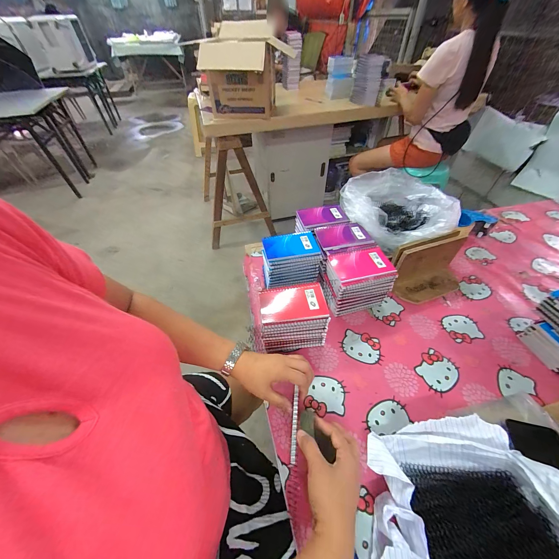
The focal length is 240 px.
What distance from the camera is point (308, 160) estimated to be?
5.518 ft

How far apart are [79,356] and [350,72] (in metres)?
1.93

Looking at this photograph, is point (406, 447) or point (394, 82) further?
point (394, 82)

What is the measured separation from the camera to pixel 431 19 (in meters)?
1.74

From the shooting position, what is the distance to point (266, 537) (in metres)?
0.39

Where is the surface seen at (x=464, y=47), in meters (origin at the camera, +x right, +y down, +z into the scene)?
(0.806, -1.013, 1.050)

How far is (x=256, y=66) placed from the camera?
1.03 m

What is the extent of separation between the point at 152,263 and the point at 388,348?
174.3 centimetres

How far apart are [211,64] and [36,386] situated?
1.38 metres

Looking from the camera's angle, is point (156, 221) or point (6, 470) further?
point (156, 221)

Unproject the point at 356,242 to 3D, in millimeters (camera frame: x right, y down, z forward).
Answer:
(194, -92, 603)

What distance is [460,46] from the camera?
1.05 metres

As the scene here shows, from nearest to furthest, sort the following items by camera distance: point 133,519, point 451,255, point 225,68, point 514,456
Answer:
point 133,519, point 514,456, point 451,255, point 225,68

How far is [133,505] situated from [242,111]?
1.47 m

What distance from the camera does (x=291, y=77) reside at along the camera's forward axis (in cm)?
155.9

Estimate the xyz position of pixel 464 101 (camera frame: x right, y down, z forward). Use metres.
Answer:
(0.890, -0.856, 1.155)

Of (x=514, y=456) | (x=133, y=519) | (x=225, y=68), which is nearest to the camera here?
(x=133, y=519)

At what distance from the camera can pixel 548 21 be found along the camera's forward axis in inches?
47.93

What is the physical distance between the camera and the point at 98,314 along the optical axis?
23.4 cm

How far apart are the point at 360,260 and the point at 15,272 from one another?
1.798 ft

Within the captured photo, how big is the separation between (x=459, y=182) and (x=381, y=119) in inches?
28.64

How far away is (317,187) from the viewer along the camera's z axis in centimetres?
191.7

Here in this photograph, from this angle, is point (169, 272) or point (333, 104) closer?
point (333, 104)
